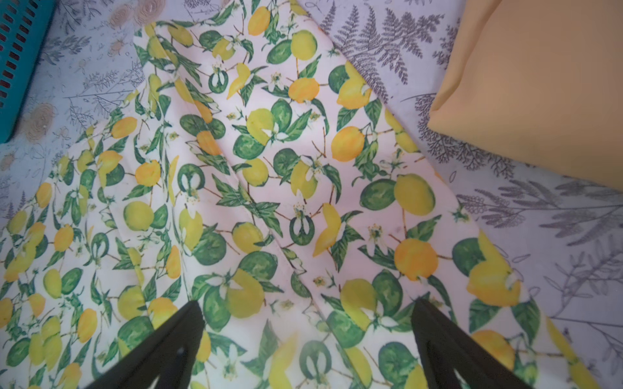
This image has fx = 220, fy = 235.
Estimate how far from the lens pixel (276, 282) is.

Its depth is about 143mm.

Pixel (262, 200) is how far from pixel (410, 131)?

112mm

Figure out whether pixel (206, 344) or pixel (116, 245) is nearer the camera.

Pixel (206, 344) is in front.

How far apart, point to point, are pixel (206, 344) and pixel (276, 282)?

roughly 52mm

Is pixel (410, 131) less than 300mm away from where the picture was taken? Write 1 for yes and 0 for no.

1

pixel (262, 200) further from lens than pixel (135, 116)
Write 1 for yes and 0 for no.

0

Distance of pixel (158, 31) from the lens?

The depth is 187mm.

